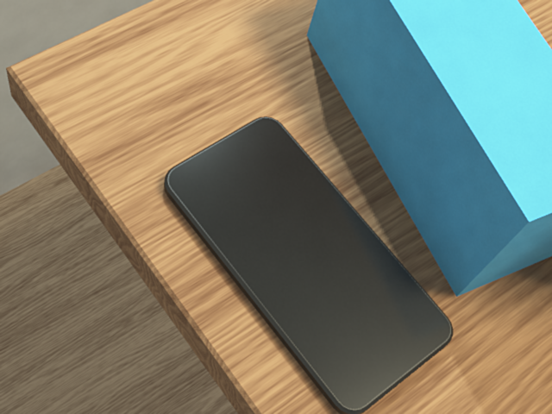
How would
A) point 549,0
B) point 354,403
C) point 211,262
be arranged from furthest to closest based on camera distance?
point 549,0 > point 211,262 > point 354,403

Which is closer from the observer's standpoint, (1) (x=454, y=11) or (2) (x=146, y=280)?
(1) (x=454, y=11)

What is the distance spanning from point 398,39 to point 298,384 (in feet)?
0.544

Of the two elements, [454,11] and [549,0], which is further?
[549,0]

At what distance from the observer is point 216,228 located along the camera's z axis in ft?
1.357

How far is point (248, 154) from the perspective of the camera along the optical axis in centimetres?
43.5

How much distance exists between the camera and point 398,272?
0.419m

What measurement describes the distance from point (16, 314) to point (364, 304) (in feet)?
2.847

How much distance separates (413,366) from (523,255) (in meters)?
0.076

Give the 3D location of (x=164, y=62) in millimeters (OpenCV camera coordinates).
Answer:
(-60, -78, 463)

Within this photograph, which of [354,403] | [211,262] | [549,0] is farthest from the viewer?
[549,0]

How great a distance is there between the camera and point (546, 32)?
0.518 metres

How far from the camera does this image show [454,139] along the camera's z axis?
38.2 centimetres

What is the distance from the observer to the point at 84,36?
46.2cm

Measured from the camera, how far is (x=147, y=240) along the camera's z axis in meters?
0.414

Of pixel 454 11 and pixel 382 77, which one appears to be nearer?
pixel 454 11

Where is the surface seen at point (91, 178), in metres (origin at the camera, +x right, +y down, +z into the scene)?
(-0.091, -0.014, 0.424)

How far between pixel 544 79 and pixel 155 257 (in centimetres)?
19.8

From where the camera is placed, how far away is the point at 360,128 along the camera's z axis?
1.522ft

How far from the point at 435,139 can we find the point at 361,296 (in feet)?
0.269

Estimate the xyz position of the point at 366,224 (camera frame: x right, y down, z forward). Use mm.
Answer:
(45, 9, 429)

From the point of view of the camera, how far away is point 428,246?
43.7cm

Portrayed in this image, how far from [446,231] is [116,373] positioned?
829 millimetres
